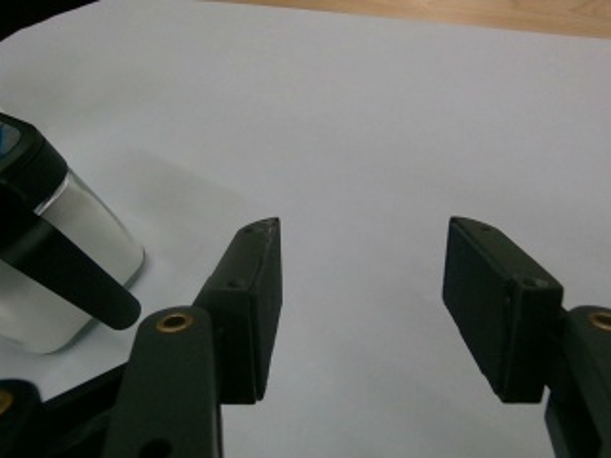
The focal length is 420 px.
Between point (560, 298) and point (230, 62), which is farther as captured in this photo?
point (230, 62)

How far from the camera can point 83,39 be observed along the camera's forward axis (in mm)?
465

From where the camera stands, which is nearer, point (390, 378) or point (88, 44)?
point (390, 378)

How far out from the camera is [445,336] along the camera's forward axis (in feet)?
0.539

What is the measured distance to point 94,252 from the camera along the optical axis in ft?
0.649

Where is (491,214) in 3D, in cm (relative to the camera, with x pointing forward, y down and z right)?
(19.4, -0.7, 9.0)

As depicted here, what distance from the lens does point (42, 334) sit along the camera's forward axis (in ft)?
0.638

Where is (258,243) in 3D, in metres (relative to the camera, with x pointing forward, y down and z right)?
(0.092, 0.003, -0.010)

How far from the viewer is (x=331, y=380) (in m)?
0.165

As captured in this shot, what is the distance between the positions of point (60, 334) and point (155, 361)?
0.554ft

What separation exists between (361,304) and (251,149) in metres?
0.137

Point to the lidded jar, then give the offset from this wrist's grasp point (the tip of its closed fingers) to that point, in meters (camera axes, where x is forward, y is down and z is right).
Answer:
(14, 249), offset (0.037, 0.000, -0.116)

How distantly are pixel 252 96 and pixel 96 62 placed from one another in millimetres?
207

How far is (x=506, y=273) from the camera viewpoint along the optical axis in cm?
7.3

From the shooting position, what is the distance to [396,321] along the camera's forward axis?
174 millimetres

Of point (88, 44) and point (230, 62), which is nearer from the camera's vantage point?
point (230, 62)

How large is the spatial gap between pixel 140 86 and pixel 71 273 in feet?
0.830

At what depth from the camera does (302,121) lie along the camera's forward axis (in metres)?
0.277
